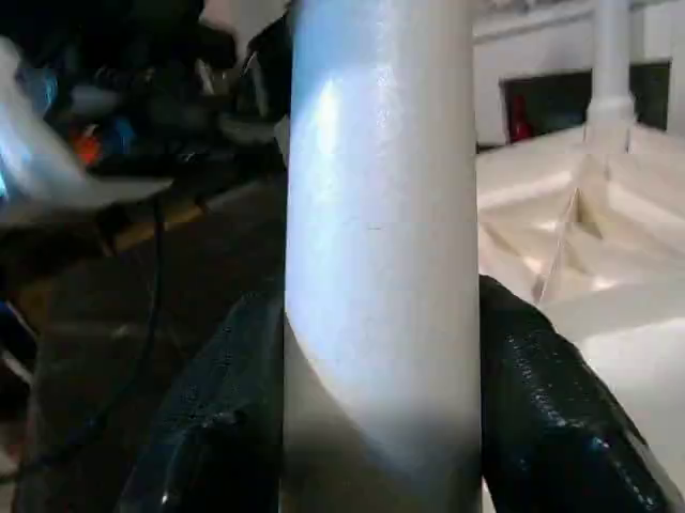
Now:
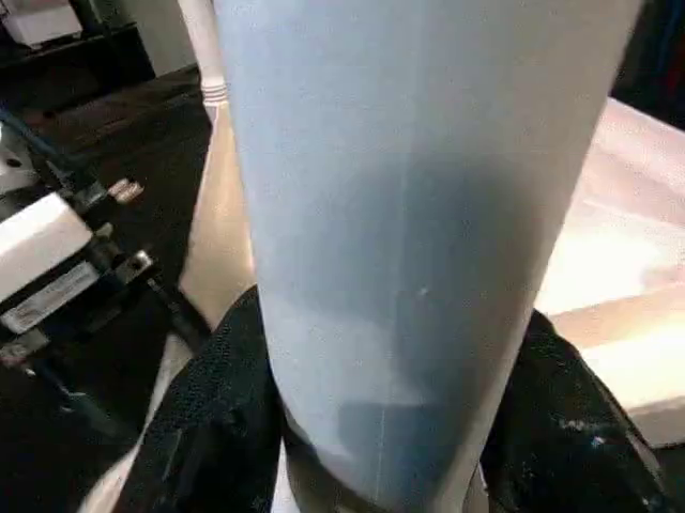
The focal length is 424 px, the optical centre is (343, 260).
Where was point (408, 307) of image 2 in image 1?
out of view
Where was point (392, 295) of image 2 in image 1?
out of view
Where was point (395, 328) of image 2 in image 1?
out of view
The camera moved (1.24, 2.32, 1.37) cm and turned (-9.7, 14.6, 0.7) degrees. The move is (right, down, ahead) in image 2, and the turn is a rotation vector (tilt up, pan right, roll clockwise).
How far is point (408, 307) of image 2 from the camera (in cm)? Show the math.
In image 1: out of view, so can't triangulate
Depth ≈ 5.4 cm
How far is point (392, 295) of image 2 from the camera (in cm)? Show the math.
In image 1: out of view, so can't triangulate
Depth ≈ 5.3 cm
